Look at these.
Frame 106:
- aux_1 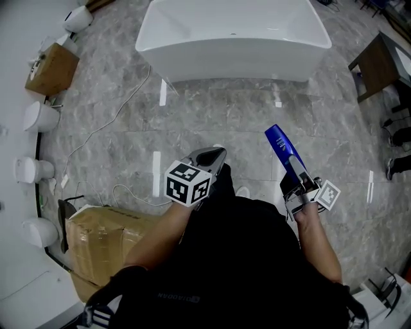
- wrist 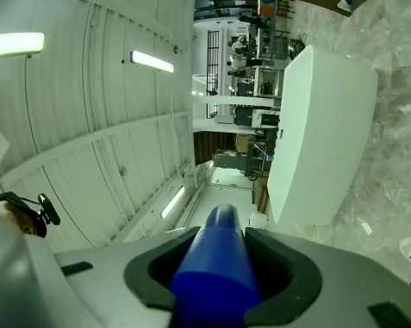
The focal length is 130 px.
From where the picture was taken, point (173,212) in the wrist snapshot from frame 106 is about 3.8 metres away.
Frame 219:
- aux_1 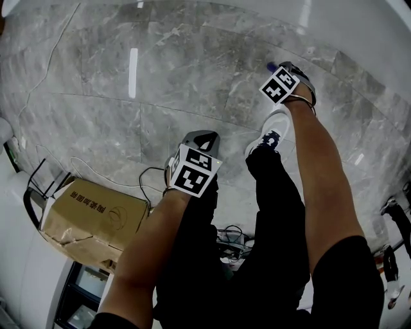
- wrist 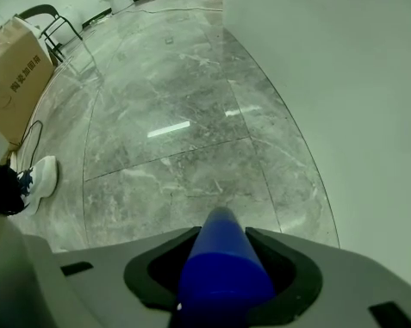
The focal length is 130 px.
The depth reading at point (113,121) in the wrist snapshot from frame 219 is 0.3 metres.
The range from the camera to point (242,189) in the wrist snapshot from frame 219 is 0.2 metres.
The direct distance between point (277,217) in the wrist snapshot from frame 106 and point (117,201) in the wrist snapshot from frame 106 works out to 2.4 metres.
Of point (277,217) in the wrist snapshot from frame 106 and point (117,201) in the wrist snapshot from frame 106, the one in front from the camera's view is point (277,217) in the wrist snapshot from frame 106.
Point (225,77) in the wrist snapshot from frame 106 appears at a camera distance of 6.2 metres.
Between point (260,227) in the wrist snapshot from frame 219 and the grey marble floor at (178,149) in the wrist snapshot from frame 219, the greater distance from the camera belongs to the grey marble floor at (178,149) in the wrist snapshot from frame 219.
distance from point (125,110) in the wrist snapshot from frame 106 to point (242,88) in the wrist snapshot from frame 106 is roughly 2.9 metres
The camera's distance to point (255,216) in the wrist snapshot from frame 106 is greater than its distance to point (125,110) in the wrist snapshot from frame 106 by 1.6 metres.
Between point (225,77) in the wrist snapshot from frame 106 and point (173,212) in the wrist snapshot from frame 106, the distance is 6.8 metres.
